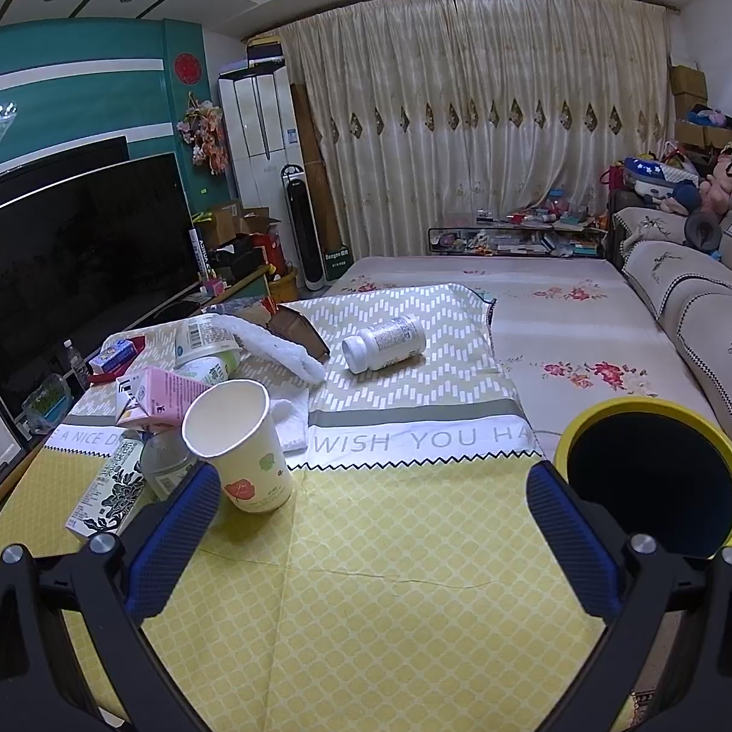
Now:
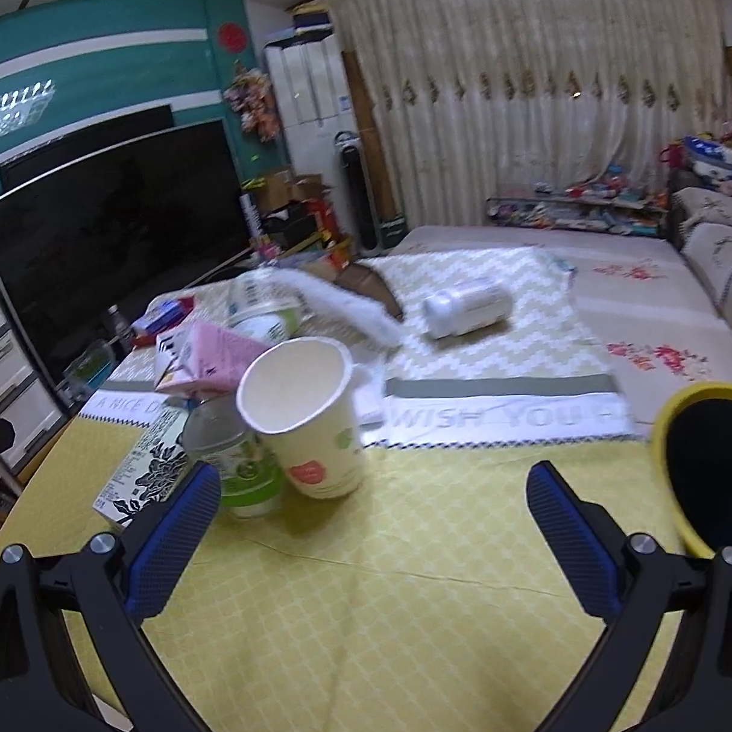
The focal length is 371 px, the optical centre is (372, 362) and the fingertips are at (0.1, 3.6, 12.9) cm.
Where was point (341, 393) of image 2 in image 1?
[261, 424]
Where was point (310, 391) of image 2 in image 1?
[239, 423]
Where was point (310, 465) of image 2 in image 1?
[241, 483]
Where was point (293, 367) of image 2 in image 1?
[226, 404]
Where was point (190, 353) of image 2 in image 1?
[144, 394]
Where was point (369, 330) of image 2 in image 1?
[295, 370]
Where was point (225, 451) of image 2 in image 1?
[174, 473]
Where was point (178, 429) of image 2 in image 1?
[135, 458]
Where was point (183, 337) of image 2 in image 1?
[138, 380]
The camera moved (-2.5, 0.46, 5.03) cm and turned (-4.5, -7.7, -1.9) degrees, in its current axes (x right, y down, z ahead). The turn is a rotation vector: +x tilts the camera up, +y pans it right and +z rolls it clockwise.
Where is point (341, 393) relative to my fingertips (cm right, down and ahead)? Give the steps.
Match in image 1: (261, 424)
Lens distortion: too large to triangulate
Depth ≈ 17.8 cm
Right of the camera = (x − centre x) × depth / focal length = (341 − 372) × 17.8 / 371 = -1.5 cm
Down from the camera = (y − centre y) × depth / focal length = (393 − 362) × 17.8 / 371 = 1.5 cm
From the fingertips = (right, down, depth) − fingertips = (-1.5, 1.5, 17.8) − (0.1, 3.6, 12.9) = (-1.6, -2.1, 4.9) cm
Between the fingers? no
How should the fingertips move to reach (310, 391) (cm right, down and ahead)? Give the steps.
Match in image 1: (239, 423)
Lens distortion: too large to triangulate
Depth ≈ 18.8 cm
Right of the camera = (x − centre x) × depth / focal length = (310 − 372) × 18.8 / 371 = -3.1 cm
Down from the camera = (y − centre y) × depth / focal length = (391 − 362) × 18.8 / 371 = 1.5 cm
From the fingertips = (right, down, depth) − fingertips = (-3.1, 1.5, 18.8) − (0.1, 3.6, 12.9) = (-3.2, -2.1, 5.9) cm
Between the fingers? no
